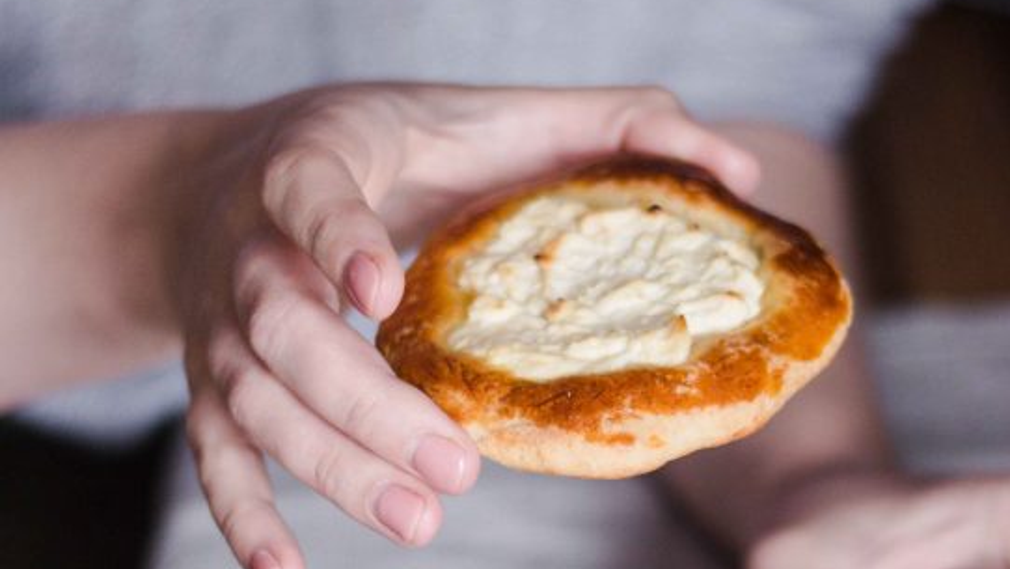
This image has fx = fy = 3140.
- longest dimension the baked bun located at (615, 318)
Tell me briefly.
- About 0.103 m.
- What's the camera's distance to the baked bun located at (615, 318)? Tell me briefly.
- Depth: 0.688 m.
